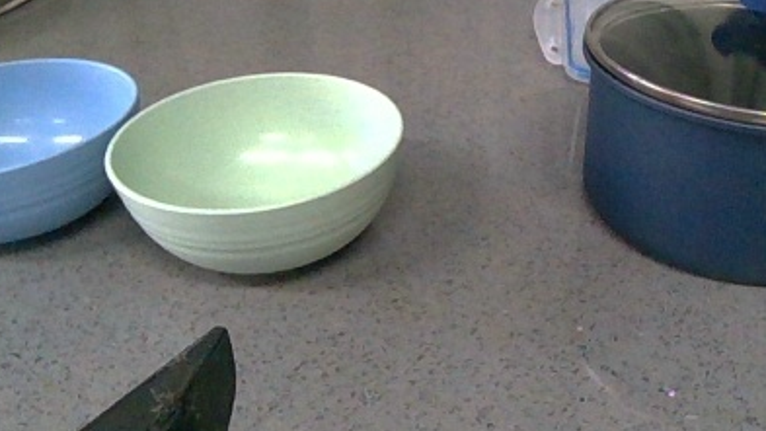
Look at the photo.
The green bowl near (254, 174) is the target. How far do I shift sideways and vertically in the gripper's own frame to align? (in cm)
It's 12.9 centimetres to the left and 14.2 centimetres down in the gripper's frame.
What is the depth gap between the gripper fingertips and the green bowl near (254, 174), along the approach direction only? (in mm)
Still 290 millimetres.
